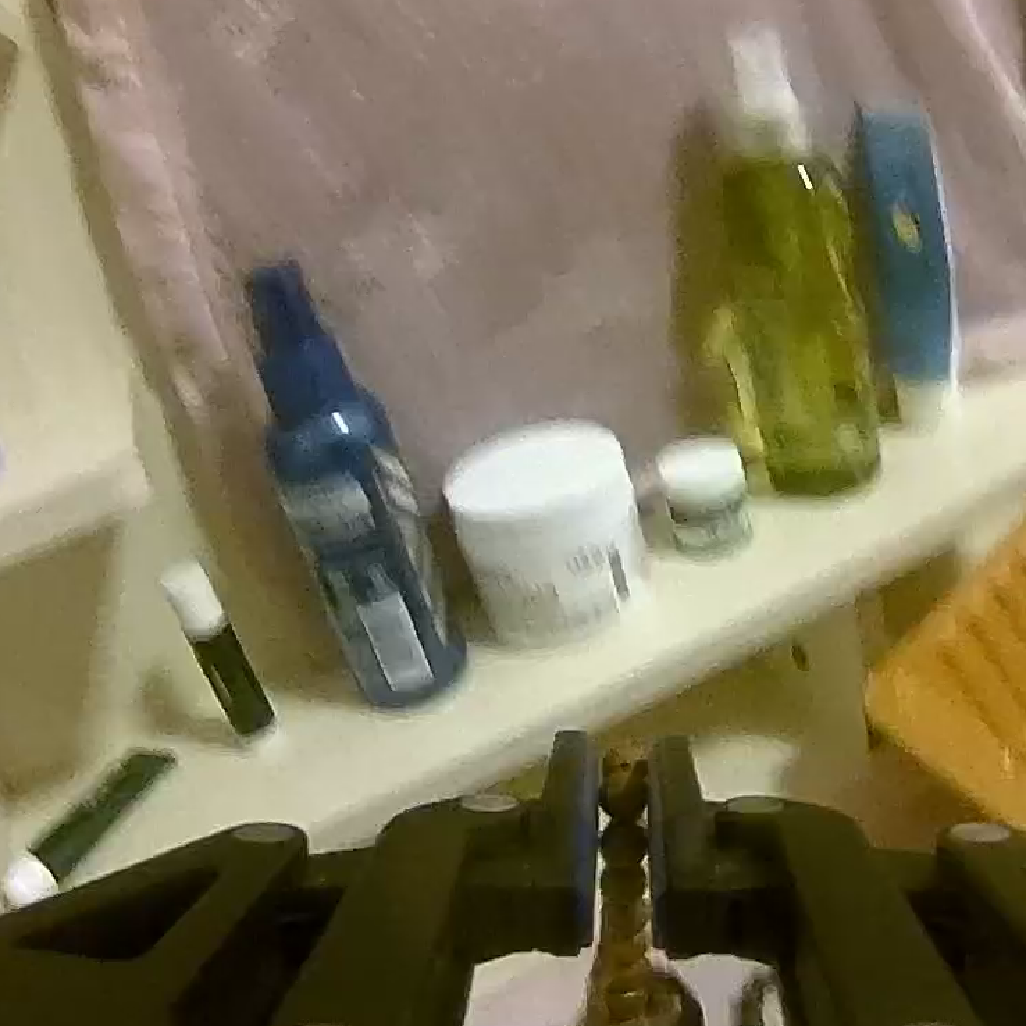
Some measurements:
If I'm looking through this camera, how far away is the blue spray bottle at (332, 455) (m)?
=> 0.302 m.
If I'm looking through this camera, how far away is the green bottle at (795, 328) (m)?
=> 0.370 m.
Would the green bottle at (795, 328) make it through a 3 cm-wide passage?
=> no
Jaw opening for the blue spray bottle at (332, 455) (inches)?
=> Roughly 1.5 in.
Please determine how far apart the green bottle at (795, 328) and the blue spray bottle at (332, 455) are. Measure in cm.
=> About 17.1 cm.
